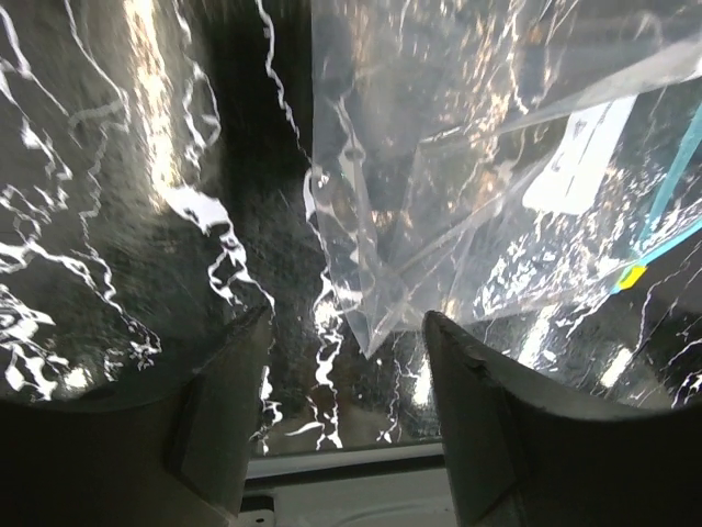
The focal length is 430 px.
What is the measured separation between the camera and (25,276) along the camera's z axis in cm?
16.9

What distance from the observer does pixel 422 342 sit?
0.771ft

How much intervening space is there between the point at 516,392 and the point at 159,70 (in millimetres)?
139

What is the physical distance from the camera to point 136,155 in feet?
0.494

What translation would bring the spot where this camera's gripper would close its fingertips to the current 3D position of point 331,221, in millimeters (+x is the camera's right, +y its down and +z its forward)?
(-7, -39, 31)

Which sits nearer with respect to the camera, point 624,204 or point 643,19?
point 643,19

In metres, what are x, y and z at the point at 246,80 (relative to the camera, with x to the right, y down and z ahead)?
(-0.036, -0.063, 0.143)

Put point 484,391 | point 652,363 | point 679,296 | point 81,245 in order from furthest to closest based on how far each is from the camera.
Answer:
point 652,363 → point 679,296 → point 81,245 → point 484,391

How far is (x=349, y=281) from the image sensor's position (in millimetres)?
201

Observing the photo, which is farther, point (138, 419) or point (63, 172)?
point (63, 172)

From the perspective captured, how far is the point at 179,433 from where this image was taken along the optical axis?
0.282 feet

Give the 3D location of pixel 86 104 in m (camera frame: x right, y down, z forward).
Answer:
(-0.087, -0.053, 0.138)

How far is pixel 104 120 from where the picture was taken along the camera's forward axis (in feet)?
0.466

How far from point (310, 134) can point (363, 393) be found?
15.7 centimetres

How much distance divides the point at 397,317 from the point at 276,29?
141 mm

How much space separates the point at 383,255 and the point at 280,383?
0.096 metres

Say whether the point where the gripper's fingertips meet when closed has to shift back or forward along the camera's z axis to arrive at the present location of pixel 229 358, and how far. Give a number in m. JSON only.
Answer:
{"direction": "back", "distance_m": 0.030}

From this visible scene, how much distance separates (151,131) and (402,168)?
9.3cm

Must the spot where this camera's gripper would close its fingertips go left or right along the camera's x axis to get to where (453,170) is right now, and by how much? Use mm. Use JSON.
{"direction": "right", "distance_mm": 44}

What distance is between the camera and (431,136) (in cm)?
16.7

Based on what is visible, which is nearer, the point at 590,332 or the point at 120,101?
the point at 120,101

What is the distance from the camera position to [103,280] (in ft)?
0.581

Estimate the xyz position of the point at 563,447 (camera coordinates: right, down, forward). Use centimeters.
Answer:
(3.1, 2.6, 6.2)

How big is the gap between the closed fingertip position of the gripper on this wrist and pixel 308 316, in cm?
6.3

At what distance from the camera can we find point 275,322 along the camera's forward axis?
0.680 ft

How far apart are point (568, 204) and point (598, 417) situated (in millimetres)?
158

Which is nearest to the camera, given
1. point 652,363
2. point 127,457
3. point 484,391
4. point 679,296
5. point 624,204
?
point 127,457
